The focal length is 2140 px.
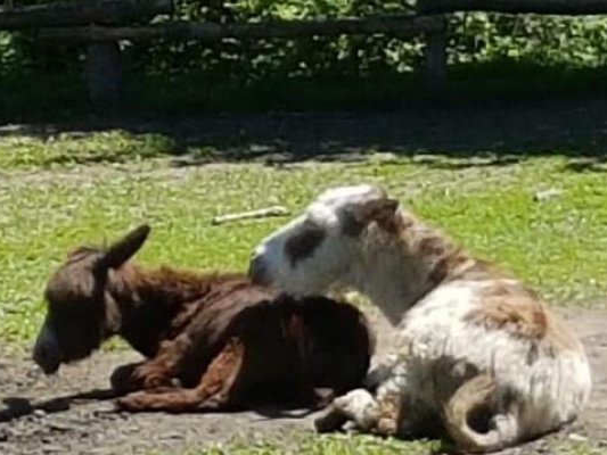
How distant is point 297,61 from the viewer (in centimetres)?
2081

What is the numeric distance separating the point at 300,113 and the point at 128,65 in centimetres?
259

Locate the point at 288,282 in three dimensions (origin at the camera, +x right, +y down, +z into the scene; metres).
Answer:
(-0.06, 0.22, 8.47)

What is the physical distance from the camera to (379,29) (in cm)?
1992

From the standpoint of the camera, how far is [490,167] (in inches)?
615

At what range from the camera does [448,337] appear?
25.6 ft

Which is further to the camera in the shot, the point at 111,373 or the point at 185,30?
the point at 185,30

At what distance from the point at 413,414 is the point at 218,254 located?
168 inches

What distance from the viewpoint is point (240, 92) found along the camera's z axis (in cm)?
1953

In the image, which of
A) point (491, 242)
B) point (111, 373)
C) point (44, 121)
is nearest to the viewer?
point (111, 373)

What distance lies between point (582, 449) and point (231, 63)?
13.8 m

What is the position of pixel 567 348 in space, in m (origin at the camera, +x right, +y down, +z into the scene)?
(0.97, 0.45, 7.85)

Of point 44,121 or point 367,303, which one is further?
point 44,121

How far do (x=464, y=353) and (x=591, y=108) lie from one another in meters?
11.3

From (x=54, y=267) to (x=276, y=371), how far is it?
3.65 metres

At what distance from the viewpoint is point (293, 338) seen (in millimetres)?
8453

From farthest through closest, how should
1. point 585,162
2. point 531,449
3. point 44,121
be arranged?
point 44,121, point 585,162, point 531,449

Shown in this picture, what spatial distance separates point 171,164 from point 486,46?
20.4ft

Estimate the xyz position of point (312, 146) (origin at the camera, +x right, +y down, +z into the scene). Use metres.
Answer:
(0.07, -0.65, 17.09)

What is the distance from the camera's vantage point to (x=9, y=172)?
16251 mm

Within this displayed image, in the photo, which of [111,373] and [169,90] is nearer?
[111,373]

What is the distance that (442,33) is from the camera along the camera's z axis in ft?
65.5

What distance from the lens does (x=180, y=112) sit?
62.5 feet
